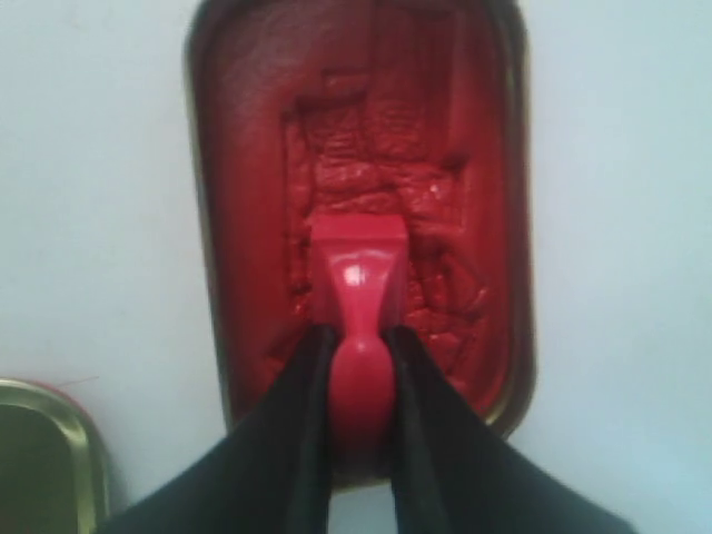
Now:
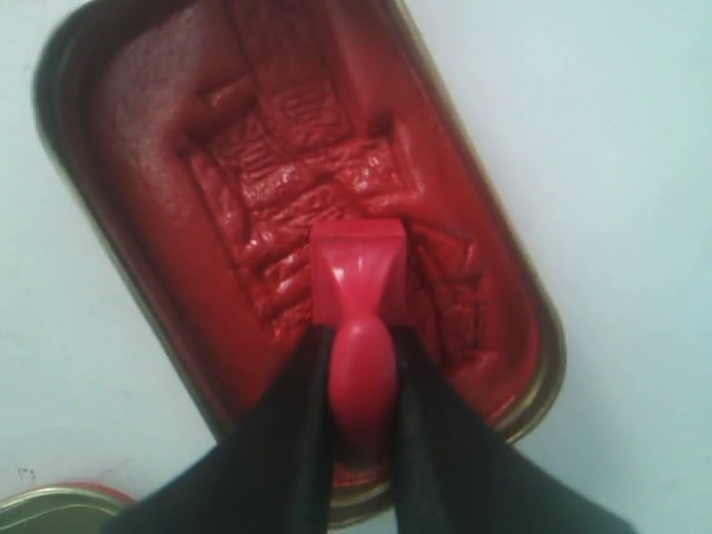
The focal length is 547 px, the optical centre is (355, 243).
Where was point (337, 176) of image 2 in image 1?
[400, 190]
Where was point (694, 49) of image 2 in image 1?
[667, 199]
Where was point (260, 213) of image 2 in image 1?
[324, 196]
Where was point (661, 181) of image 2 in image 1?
[612, 287]
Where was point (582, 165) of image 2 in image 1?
[564, 253]
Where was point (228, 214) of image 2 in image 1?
[300, 186]
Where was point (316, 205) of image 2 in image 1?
[372, 208]
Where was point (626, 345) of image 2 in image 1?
[546, 402]
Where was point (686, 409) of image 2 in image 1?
[569, 467]
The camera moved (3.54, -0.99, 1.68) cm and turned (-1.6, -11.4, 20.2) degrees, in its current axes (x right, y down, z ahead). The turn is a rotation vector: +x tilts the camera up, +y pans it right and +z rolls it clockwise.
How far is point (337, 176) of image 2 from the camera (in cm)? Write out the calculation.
In image 1: (400, 190)
Lens distortion: small
With the camera's turn undone = (400, 190) rotated by (1.6, 11.4, -20.2) degrees = (486, 141)
Disparity in x = 486 - 337 = 149 px
Pixels from centre = 486 - 355 = 131 px
Depth = (focal length * move right - pixels from centre * move ahead) / disparity = (547 * 3.54 - 131 * 1.68) / 149 = (1936.38 - 220.08) / 149 = 1716.3 / 149 = 11.5 cm
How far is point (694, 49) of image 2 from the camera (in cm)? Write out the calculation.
In image 1: (667, 199)
Lens distortion: small
With the camera's turn undone = (667, 199) rotated by (1.6, 11.4, -20.2) degrees = (787, 34)
Disparity in x = 787 - 694 = 93 px
Pixels from centre = 787 - 355 = 432 px
Depth = (focal length * move right - pixels from centre * move ahead) / disparity = (547 * 3.54 - 432 * 1.68) / 93 = (1936.38 - 725.76) / 93 = 1210.62 / 93 = 13.0 cm
